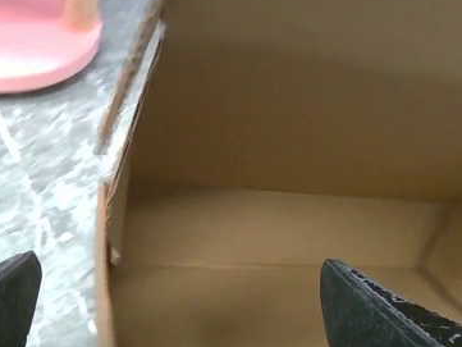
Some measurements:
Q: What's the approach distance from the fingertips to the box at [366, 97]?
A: 7 cm
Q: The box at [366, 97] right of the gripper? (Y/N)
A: Y
